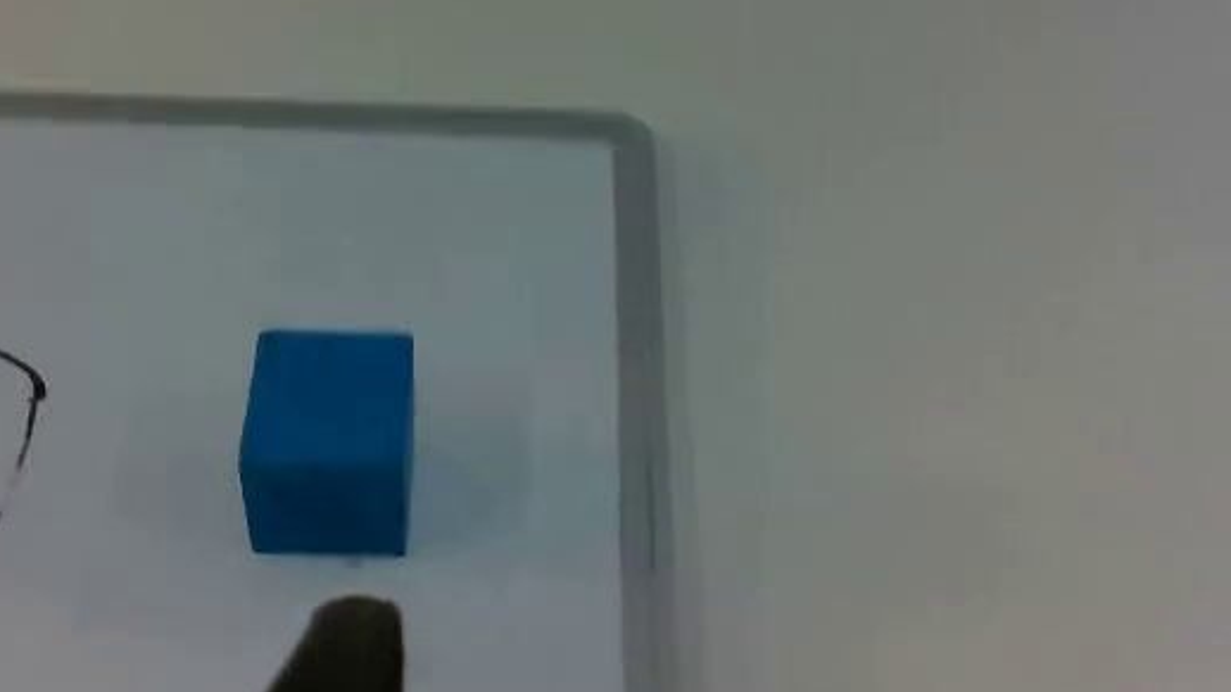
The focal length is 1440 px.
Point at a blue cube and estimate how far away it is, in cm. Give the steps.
Pixel: (331, 438)
Endpoints: (326, 331), (326, 555)
Span in pixels = 555 - 331 = 224 px
Real span ~ 7.0 cm
Depth = focal length * real span / span in pixels = 1440 * 7.0 / 224 = 45.0 cm
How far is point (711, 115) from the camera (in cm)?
60.5
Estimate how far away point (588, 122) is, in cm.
59.5
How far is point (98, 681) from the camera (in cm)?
43.0
